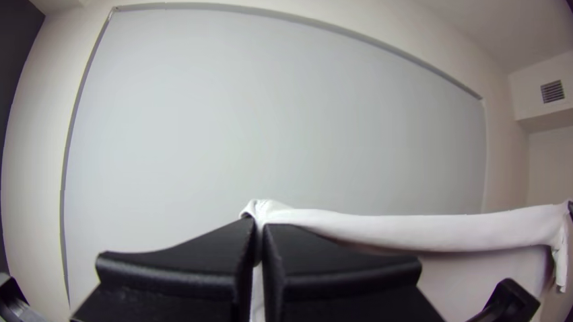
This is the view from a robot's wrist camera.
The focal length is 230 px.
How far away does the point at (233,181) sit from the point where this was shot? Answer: around 61.9cm
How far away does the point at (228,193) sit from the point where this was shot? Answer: around 61.6cm
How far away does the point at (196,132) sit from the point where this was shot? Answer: around 60.8cm
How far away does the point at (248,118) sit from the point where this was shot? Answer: around 63.1cm
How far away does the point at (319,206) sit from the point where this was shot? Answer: around 65.2cm
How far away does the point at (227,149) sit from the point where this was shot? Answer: around 61.9cm
